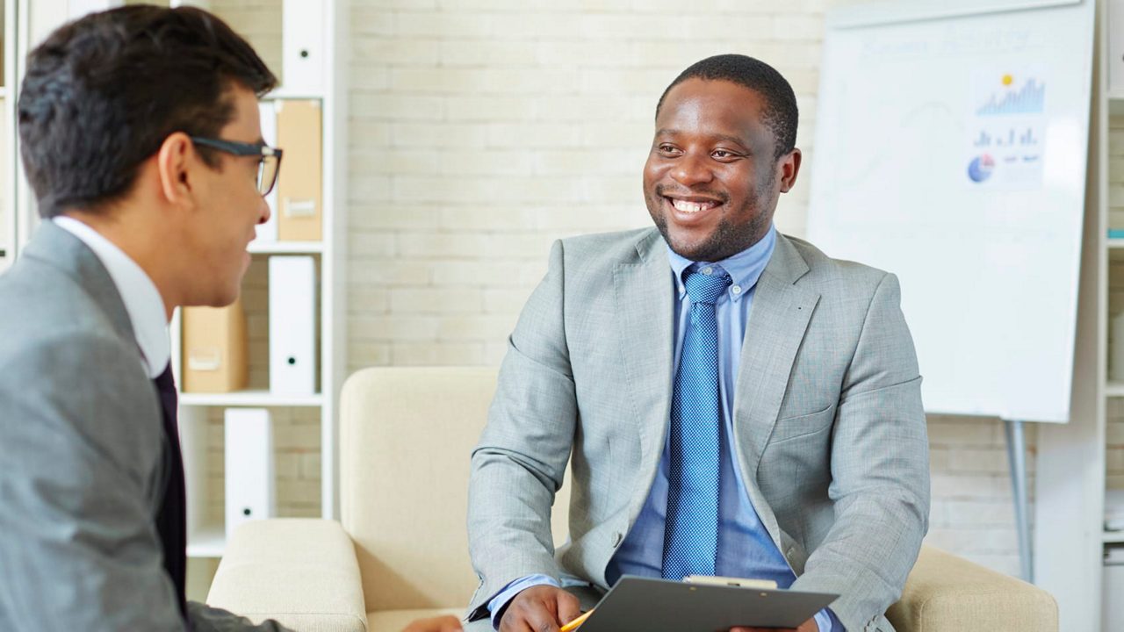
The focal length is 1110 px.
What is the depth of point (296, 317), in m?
2.887
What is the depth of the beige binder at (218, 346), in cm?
288.1
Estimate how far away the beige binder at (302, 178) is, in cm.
286.5
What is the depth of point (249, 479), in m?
2.893
